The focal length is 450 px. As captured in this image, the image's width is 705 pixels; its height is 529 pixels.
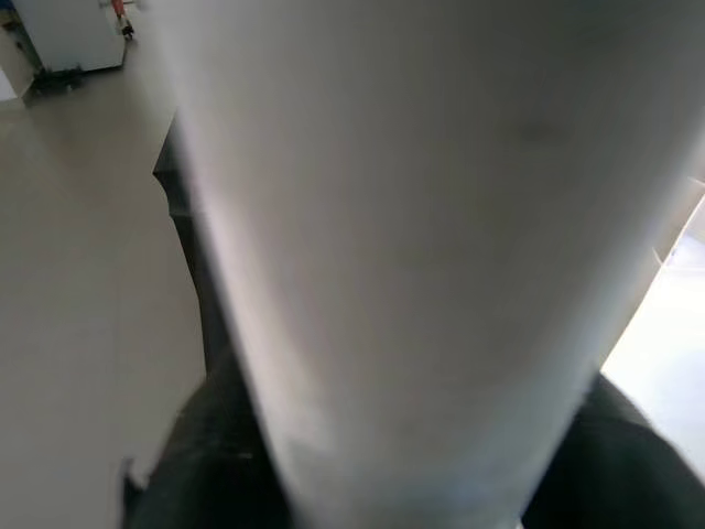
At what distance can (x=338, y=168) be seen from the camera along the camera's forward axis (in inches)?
2.01

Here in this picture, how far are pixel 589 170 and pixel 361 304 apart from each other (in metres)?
0.030

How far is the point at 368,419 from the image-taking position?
0.204 ft

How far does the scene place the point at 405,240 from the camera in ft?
0.171

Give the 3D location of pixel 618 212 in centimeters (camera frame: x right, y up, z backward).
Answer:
(3.1, 0.6, -5.2)

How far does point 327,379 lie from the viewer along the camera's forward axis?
0.061 meters

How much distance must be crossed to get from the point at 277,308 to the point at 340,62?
3.2 centimetres

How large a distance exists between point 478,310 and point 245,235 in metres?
0.032

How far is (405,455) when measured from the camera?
0.064m

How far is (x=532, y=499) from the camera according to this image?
0.066 metres

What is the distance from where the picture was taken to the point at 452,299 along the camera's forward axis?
54 mm

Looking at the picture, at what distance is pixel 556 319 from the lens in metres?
0.056

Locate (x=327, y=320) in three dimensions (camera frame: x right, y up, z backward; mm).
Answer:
(-4, -7, -58)

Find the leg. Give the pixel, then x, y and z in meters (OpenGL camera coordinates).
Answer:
(419, 266), at (0.007, 0.000, -0.053)

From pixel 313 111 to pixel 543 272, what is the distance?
33 millimetres
